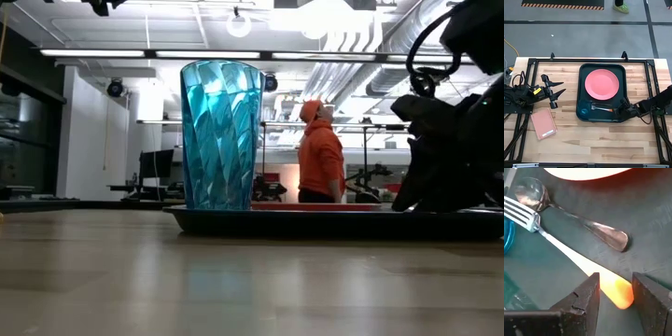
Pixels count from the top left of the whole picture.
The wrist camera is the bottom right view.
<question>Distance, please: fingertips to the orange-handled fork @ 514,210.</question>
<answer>~6.5 in</answer>
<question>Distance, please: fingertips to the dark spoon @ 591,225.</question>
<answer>~2.5 in</answer>
